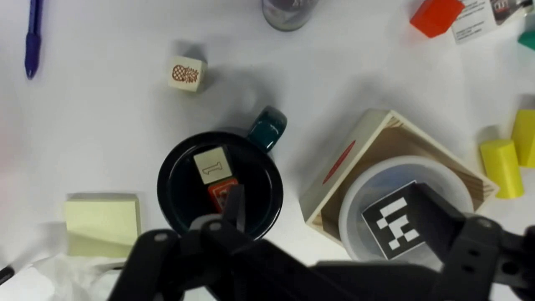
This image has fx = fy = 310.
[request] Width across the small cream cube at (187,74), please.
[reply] 3.2 centimeters.
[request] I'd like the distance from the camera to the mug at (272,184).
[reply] 26.0 centimeters.
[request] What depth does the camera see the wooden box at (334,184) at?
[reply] 28.0 centimeters.
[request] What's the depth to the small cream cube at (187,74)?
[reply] 29.1 centimeters.
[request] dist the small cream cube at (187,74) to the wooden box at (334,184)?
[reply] 17.2 centimeters.
